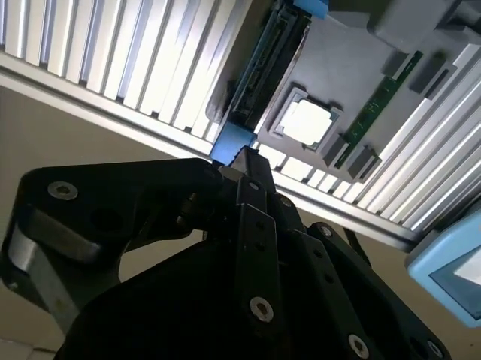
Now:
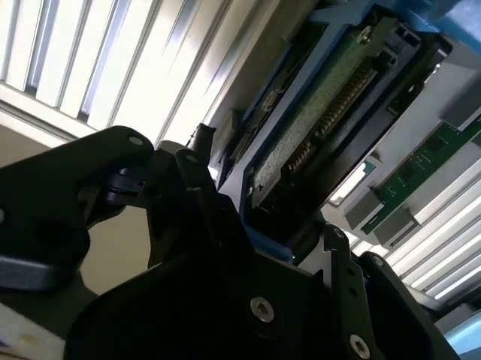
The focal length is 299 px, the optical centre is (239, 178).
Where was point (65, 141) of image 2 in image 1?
[107, 118]
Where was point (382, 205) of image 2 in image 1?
[348, 144]
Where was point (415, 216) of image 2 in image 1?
[380, 154]
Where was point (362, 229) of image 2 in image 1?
[335, 165]
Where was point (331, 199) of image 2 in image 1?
[308, 145]
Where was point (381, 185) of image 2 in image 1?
[348, 131]
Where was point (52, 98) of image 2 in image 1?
[98, 86]
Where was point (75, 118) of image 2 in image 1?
[114, 100]
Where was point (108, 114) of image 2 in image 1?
[137, 95]
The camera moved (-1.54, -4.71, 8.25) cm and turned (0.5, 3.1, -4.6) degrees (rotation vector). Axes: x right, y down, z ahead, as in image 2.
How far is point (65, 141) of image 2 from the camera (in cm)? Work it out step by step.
Match in image 1: (107, 118)
Lens distortion: small
With the camera's turn undone = (107, 118) rotated by (-0.5, -3.1, 4.6) degrees = (93, 108)
Disparity in y = 108 - 141 = -33 px
Pixels from centre = 108 - 178 = -70 px
Depth = (focal length * move down - pixels from centre * move ahead) / disparity = (299 * (-4.71) - (-70) * 8.25) / (-33) = (-1408.29 - (-577.5)) / (-33) = -830.79 / (-33) = 25.2 cm
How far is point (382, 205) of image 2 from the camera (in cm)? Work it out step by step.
Match in image 1: (348, 144)
Lens distortion: small
With the camera's turn undone = (348, 144) rotated by (-0.5, -3.1, 4.6) degrees = (332, 155)
Disparity in x = 332 - 382 = -50 px
Pixels from centre = 332 - 239 = 93 px
Depth = (focal length * move right - pixels from centre * move ahead) / disparity = (299 * (-1.54) - 93 * 8.25) / (-50) = (-460.46 - 767.25) / (-50) = -1227.71 / (-50) = 24.6 cm
